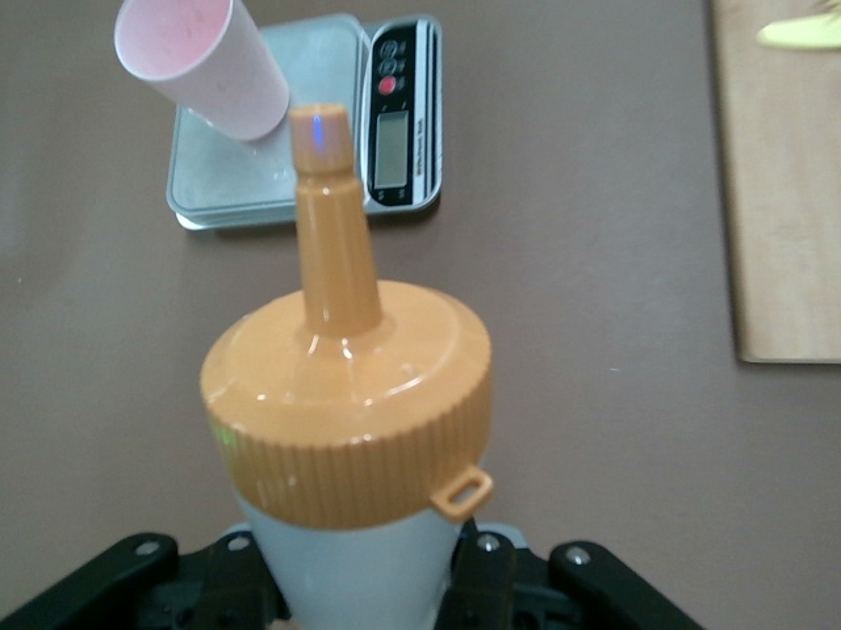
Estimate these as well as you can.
Set the gripper width for the narrow nozzle at (334, 242): how wide is it? A rough figure will do.
Around 11 millimeters
what is distance between the narrow nozzle at (334, 242) and the small translucent whitish squeeze bottle at (346, 393)
A rough figure will do.
Around 24 millimeters
What is the longest dimension of the narrow nozzle at (334, 242)? A rough figure will do.
Around 37 millimeters
What's the range from the camera to the small translucent whitish squeeze bottle? A rough figure will do.
Around 79 millimeters
